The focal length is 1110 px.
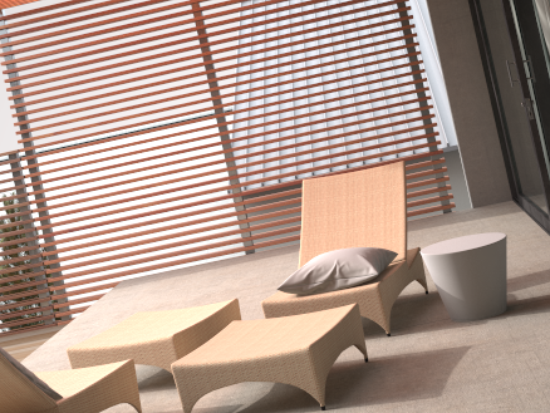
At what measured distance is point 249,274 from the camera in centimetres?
936

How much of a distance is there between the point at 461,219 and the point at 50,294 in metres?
4.47

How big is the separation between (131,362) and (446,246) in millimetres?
1828

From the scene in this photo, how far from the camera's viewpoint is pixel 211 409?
17.8 ft

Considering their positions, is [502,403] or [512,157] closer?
[502,403]

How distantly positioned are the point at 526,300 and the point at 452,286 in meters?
0.50

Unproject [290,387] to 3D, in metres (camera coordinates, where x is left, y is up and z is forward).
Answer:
(-0.08, -0.87, 5.52)

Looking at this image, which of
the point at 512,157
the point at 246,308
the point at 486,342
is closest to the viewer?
the point at 486,342

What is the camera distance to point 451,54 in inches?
399

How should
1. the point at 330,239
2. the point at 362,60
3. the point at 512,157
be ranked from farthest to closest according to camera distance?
the point at 362,60, the point at 512,157, the point at 330,239

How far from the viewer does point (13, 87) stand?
10621 millimetres

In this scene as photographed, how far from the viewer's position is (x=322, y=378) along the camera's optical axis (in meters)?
5.03

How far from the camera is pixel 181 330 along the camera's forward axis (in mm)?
5979

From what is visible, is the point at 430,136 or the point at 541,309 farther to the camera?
the point at 430,136

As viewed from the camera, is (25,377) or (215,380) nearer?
(25,377)

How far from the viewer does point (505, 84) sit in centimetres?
881

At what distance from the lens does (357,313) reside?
18.4ft

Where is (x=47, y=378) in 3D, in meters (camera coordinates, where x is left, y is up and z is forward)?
(1.13, -0.84, 5.62)

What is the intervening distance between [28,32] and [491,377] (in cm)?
694

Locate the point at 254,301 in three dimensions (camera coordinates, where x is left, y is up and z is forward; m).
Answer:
(0.15, -0.67, 8.03)

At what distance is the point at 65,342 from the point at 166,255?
2.63 meters

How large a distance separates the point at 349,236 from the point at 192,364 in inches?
78.5

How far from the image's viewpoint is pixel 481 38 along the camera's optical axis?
10091 mm
